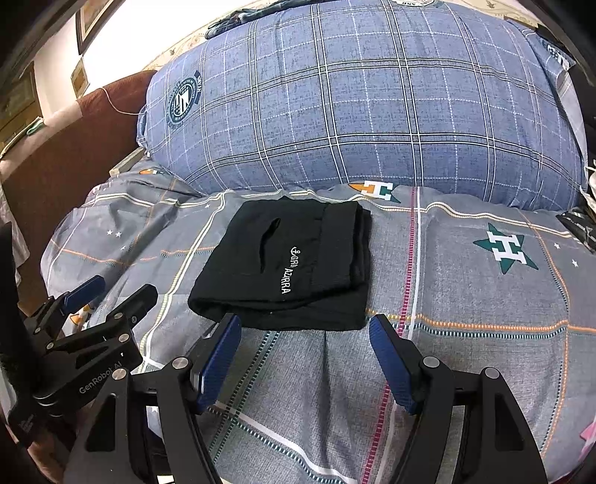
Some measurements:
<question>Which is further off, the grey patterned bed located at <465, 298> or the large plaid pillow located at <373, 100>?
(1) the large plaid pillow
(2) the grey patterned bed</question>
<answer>(1) the large plaid pillow</answer>
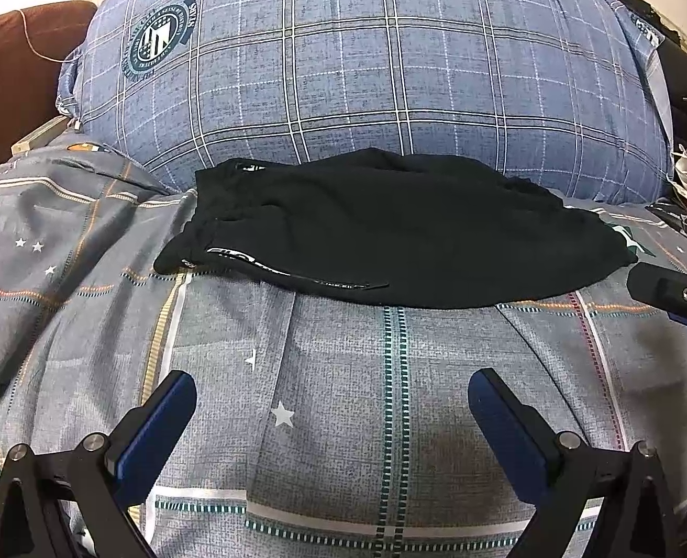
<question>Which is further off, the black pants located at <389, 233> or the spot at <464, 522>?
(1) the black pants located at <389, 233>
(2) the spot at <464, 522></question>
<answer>(1) the black pants located at <389, 233></answer>
